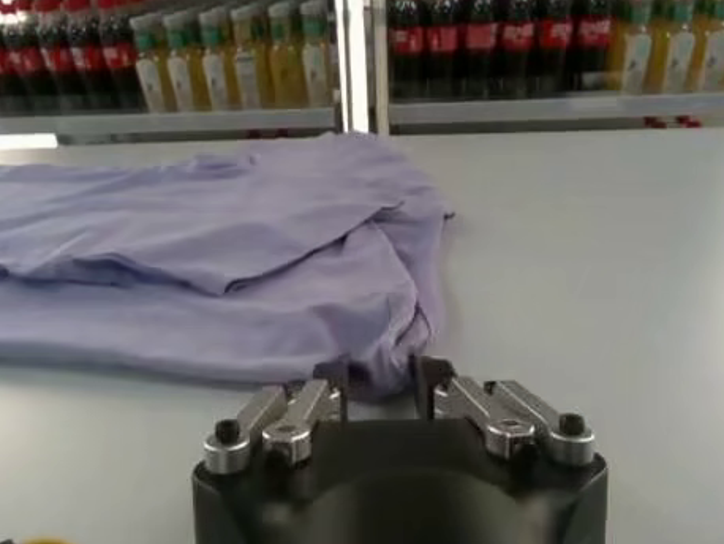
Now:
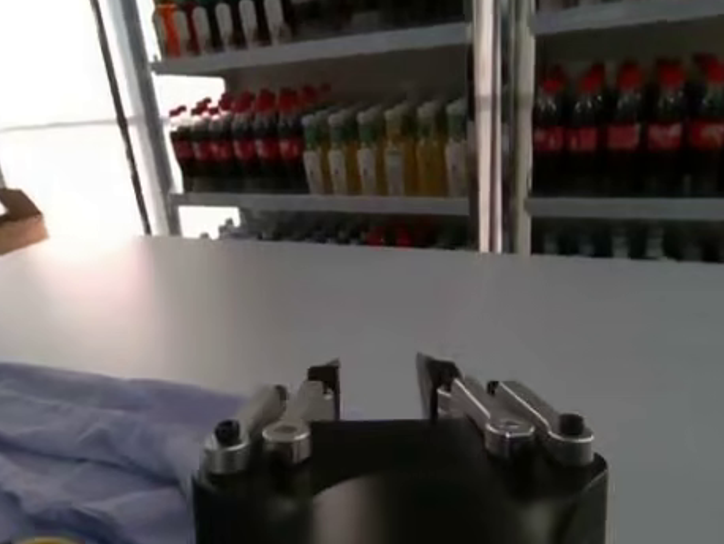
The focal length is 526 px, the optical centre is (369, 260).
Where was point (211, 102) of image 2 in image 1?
[1, 0]
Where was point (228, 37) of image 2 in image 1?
out of view
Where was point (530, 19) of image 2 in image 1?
out of view
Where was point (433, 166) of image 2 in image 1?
[290, 74]
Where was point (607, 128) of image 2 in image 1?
[466, 28]
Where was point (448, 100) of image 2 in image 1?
out of view
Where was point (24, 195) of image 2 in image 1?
out of view
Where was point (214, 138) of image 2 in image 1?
[12, 45]
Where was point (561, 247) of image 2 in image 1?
hidden
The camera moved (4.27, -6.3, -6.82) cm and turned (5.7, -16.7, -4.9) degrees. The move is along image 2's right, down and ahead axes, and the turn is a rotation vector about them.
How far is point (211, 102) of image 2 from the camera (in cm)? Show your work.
In image 1: (1, 0)
Lens distortion: small
Without the rotation = (1, 0) rotated by (-5.7, 16.7, 4.9) degrees = (221, 72)
Shift in y = 72 - 102 = -30 px
Pixels from centre = 72 - 260 = -188 px
Depth = (focal length × move down - pixels from centre × move ahead) / shift = (526 × (-6.3) - (-188) × (-6.82)) / (-30) = (-3313.8 - 1282.16) / (-30) = -4595.96 / (-30) = 153.2 cm
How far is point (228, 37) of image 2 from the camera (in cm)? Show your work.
In image 1: out of view, so can't triangulate
Depth ≈ 131.9 cm
